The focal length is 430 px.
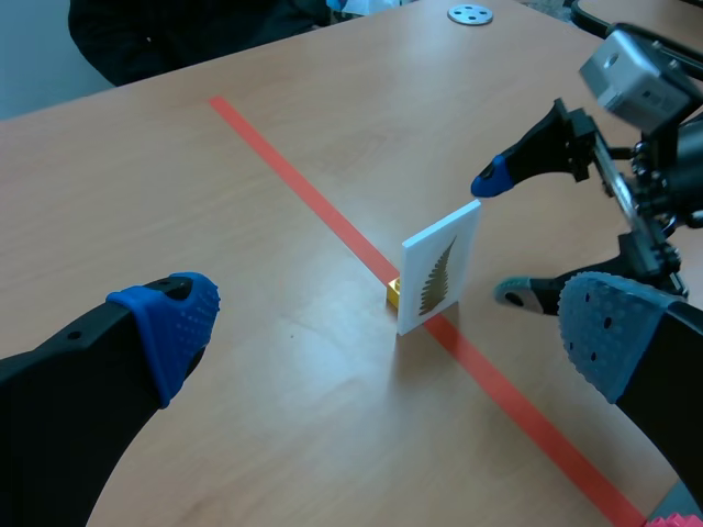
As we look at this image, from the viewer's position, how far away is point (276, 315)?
346 mm

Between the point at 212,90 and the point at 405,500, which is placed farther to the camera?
the point at 212,90

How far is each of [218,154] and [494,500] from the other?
40.8cm

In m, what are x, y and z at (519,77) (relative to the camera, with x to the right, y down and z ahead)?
(0.222, -0.264, 0.579)

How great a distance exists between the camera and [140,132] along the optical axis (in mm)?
484

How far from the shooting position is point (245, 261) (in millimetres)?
377

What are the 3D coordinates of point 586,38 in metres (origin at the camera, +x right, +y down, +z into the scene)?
(0.355, -0.359, 0.656)

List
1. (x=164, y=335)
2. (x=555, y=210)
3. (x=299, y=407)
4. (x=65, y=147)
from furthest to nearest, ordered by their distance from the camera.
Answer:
(x=65, y=147) > (x=555, y=210) > (x=299, y=407) > (x=164, y=335)

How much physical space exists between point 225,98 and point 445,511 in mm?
495

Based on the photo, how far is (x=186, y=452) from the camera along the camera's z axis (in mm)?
281

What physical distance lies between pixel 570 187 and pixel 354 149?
0.232 metres

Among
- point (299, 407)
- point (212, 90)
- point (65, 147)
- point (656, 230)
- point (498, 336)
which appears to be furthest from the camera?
point (212, 90)

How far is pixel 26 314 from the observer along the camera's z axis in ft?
1.118

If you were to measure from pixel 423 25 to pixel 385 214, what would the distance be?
414 mm

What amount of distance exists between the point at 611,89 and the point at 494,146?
303 mm

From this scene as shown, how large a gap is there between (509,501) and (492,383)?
0.255ft

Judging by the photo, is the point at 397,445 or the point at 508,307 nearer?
the point at 397,445

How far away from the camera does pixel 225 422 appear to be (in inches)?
11.58

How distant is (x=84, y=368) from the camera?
73 millimetres

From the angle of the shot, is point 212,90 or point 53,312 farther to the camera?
point 212,90

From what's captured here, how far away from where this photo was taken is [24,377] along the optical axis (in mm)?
62

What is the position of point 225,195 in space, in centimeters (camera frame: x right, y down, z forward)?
(-12.7, -7.5, 42.5)

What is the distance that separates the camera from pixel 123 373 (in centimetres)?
8.2
